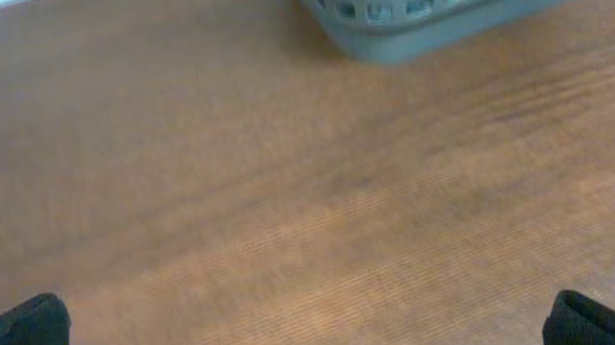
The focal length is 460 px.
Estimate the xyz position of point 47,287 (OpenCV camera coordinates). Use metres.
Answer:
(-0.150, 0.067, 0.270)

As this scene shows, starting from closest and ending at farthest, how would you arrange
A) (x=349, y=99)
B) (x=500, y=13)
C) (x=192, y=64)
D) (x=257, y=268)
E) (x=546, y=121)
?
(x=257, y=268) → (x=546, y=121) → (x=349, y=99) → (x=500, y=13) → (x=192, y=64)

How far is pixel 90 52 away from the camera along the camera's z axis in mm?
430

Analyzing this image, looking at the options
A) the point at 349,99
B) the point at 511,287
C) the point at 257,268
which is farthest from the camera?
the point at 349,99

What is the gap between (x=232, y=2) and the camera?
456 millimetres

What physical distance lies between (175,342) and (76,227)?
111 mm

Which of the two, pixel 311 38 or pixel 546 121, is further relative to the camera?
pixel 311 38

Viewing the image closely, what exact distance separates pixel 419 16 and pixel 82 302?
28.1 centimetres

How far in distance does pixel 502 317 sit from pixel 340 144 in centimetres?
14.6

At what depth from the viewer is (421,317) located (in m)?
0.227

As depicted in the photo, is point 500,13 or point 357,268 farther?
point 500,13

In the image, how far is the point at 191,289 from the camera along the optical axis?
0.257 metres

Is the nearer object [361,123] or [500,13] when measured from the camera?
[361,123]

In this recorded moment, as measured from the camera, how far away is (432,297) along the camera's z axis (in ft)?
0.763

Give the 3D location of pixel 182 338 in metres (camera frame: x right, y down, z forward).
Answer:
(-0.064, 0.085, 0.239)

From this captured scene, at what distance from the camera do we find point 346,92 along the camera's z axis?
0.343m

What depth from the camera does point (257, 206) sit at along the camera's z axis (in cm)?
28.7

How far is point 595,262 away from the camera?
23.2cm

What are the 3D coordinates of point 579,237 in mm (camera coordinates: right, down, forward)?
(146, 35, 241)

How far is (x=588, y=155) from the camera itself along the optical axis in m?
0.275

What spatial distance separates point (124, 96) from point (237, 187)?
0.151m

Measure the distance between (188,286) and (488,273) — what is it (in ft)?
0.531

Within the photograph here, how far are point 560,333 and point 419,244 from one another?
16.2 centimetres
